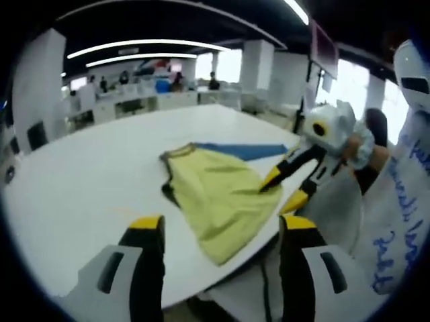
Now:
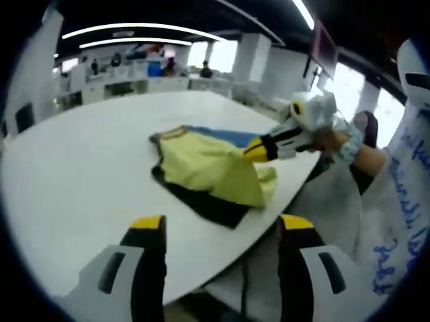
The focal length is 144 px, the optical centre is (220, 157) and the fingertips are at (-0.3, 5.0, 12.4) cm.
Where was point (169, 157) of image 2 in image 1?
[178, 175]
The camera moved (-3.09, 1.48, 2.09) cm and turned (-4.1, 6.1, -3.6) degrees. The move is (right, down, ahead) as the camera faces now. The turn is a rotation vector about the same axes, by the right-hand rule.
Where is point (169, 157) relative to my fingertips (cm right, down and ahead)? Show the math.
In image 1: (178, 175)
Lens distortion: too large to triangulate
Depth by eye ~ 35.2 cm
Right of the camera ~ -13.1 cm
Down from the camera ~ 0.1 cm
Offset = (right, down, depth) - fingertips = (-13.1, 0.1, 35.2) - (-0.3, 5.0, 12.4) = (-12.8, -4.9, 22.8) cm
Would closing now pinch that exact spot? no
